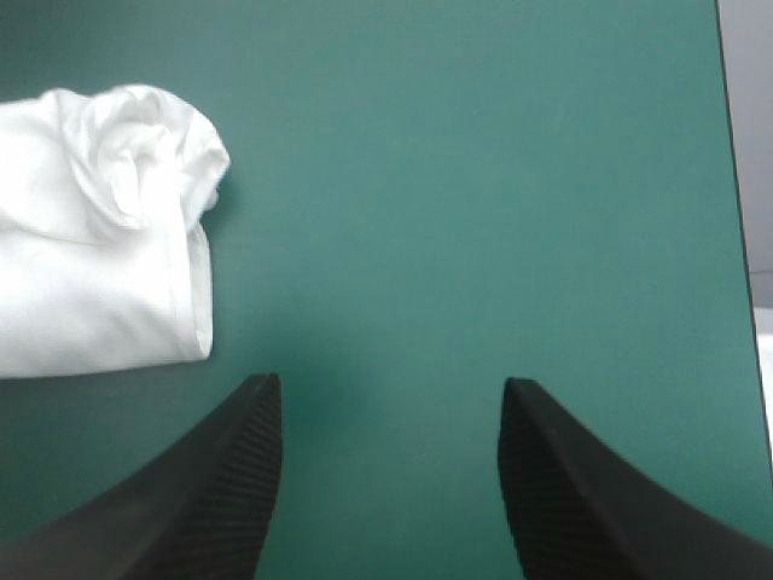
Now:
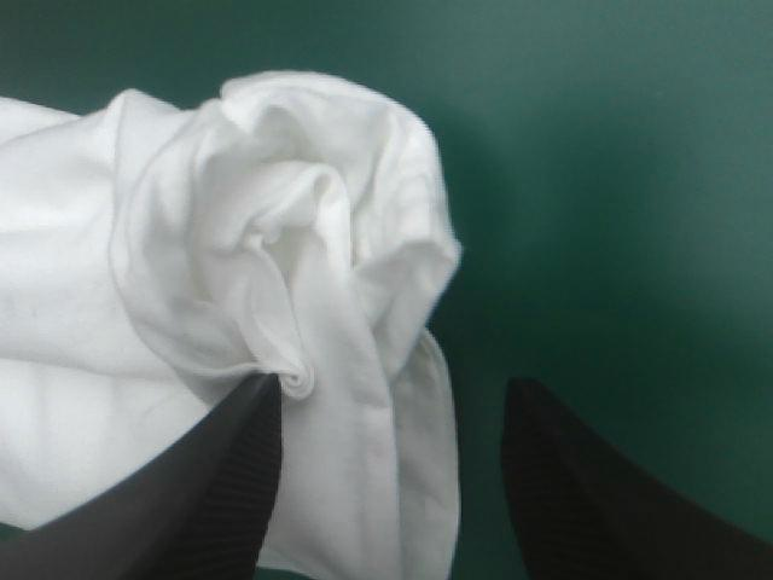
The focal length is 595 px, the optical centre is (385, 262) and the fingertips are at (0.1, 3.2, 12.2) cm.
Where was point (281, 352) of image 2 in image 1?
[132, 207]
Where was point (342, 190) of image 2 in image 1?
[171, 138]
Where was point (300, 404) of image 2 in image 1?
[136, 237]
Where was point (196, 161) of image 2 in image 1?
[117, 104]
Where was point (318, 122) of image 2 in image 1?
[168, 104]
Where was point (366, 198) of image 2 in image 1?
[181, 146]
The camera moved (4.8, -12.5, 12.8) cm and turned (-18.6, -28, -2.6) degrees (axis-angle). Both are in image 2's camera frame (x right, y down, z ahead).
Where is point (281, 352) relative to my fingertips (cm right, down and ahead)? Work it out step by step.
Match in image 1: (132, 207)
Lens distortion: small
Corrected for the turn = (132, 207) rotated by (18.6, 28, 2.6) degrees = (438, 3)
Shift in y = 3 - 352 = -349 px
Pixels from centre = 3 - 262 = -259 px
Depth = (focal length · move down - pixels from centre · move ahead) / shift = (595 · (-12.5) - (-259) · 12.8) / (-349) = (-7437.5 - (-3315.2)) / (-349) = -4122.3 / (-349) = 11.8 cm
Right of the camera = (x - centre x) · depth / focal length = (281 - 385) · 11.8 / 595 = -2.1 cm
Down from the camera = (y - centre y) · depth / focal length = (352 - 262) · 11.8 / 595 = 1.8 cm
From the fingertips = (right, down, depth) - fingertips = (-2.1, 1.8, 11.8) - (0.1, 3.2, 12.2) = (-2.2, -1.4, -0.4) cm
Is that point where the fingertips would close? maybe
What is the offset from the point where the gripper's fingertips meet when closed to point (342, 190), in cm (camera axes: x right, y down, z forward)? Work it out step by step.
Match in image 1: (171, 138)
Lens distortion: small
Corrected for the turn = (171, 138) rotated by (18.6, 28, 2.6) degrees = (477, -81)
Shift in y = -81 - 190 = -271 px
Pixels from centre = -81 - 262 = -343 px
Depth = (focal length · move down - pixels from centre · move ahead) / shift = (595 · (-12.5) - (-343) · 12.8) / (-271) = (-7437.5 - (-4390.4)) / (-271) = -3047.1 / (-271) = 11.2 cm
Right of the camera = (x - centre x) · depth / focal length = (342 - 385) · 11.2 / 595 = -0.8 cm
Down from the camera = (y - centre y) · depth / focal length = (190 - 262) · 11.2 / 595 = -1.4 cm
From the fingertips = (right, down, depth) - fingertips = (-0.8, -1.4, 11.2) - (0.1, 3.2, 12.2) = (-0.9, -4.6, -1.0) cm
Is that point where the fingertips would close? no
